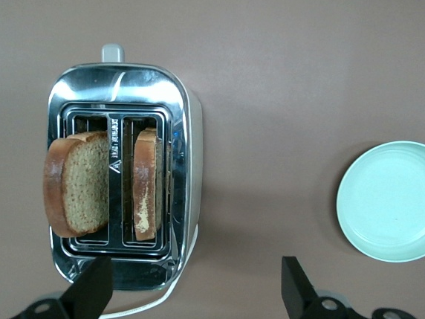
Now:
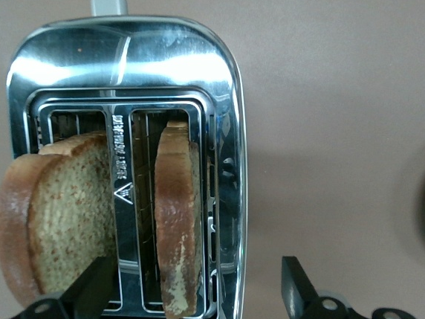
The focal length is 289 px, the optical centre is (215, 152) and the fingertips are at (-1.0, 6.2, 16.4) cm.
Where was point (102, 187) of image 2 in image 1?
[101, 165]
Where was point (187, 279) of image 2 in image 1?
[149, 208]
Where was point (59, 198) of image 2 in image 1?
[77, 164]
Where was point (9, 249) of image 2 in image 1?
[50, 192]
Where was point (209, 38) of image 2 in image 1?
[171, 78]
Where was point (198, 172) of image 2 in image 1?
[160, 154]
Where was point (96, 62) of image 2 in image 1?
[105, 88]
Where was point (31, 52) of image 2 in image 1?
[66, 80]
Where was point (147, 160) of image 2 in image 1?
[131, 149]
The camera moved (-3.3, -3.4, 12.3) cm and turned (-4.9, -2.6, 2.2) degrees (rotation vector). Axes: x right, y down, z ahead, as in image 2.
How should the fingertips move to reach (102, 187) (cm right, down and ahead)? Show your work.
In image 1: (101, 165)
Lens distortion: small
With the camera's turn undone = (101, 165) rotated by (4.9, 2.6, -2.2) degrees = (116, 144)
Parallax in y = 144 − 187 = -43 px
Pixels from centre = 144 − 152 = -8 px
Depth = (focal length × move down − pixels from centre × move ahead) / parallax = (289 × (-3.4) − (-8) × 12.3) / (-43) = (-982.6 − (-98.4)) / (-43) = -884.2 / (-43) = 20.6 cm
Right of the camera = (x − centre x) × depth / focal length = (102 − 215) × 20.6 / 289 = -8.1 cm
Down from the camera = (y − centre y) × depth / focal length = (187 − 152) × 20.6 / 289 = 2.5 cm
From the fingertips = (right, down, depth) − fingertips = (-8.1, 2.5, 20.6) − (-1.0, 6.2, 16.4) = (-7.1, -3.7, 4.2) cm
Between the fingers? no
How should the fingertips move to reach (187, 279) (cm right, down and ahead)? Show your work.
In image 1: (149, 208)
Lens distortion: small
With the camera's turn undone = (149, 208) rotated by (4.9, 2.6, -2.2) degrees = (165, 185)
Parallax in y = 185 − 279 = -94 px
Pixels from centre = 185 − 152 = 33 px
Depth = (focal length × move down − pixels from centre × move ahead) / parallax = (289 × (-3.4) − 33 × 12.3) / (-94) = (-982.6 − 405.9) / (-94) = -1388.5 / (-94) = 14.8 cm
Right of the camera = (x − centre x) × depth / focal length = (187 − 215) × 14.8 / 289 = -1.4 cm
Down from the camera = (y − centre y) × depth / focal length = (279 − 152) × 14.8 / 289 = 6.5 cm
From the fingertips = (right, down, depth) − fingertips = (-1.4, 6.5, 14.8) − (-1.0, 6.2, 16.4) = (-0.4, 0.3, -1.6) cm
Between the fingers? yes
